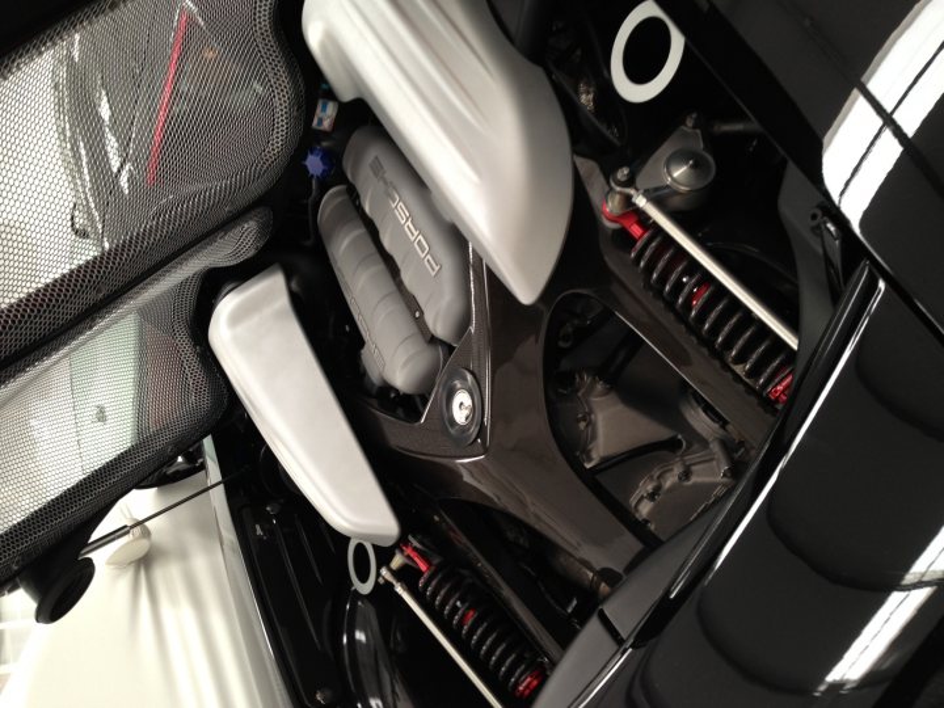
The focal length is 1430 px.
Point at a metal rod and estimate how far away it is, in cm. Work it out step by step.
Pixel: (713, 266)
Opposite edges: (614, 186), (799, 345)
Span in pixels = √((799 - 614)² + (345 - 186)²) = 244 px
True span ≈ 37.1 cm
Depth = focal length · true span / span in pixels = 1430 · 37.1 / 244 = 217.4 cm
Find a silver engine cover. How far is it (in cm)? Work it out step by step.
Pixel: (412, 232)
Opposite edges: (359, 130), (464, 332)
Span in pixels = √((464 - 359)² + (332 - 130)²) = 228 px
True span ≈ 41.8 cm
Depth = focal length · true span / span in pixels = 1430 · 41.8 / 228 = 262.2 cm
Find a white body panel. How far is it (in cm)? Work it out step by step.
Pixel: (296, 408)
Opposite edges: (234, 290), (380, 544)
Span in pixels = √((380 - 234)² + (544 - 290)²) = 293 px
True span ≈ 59.3 cm
Depth = focal length · true span / span in pixels = 1430 · 59.3 / 293 = 289.4 cm
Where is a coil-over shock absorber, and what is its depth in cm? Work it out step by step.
Pixel: (711, 310)
Opposite edges: (606, 207), (789, 388)
Span in pixels = √((789 - 606)² + (388 - 207)²) = 257 px
True span ≈ 40.3 cm
Depth = focal length · true span / span in pixels = 1430 · 40.3 / 257 = 224.2 cm
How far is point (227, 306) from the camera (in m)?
2.90
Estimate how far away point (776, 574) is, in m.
1.92
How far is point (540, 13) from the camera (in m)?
2.27
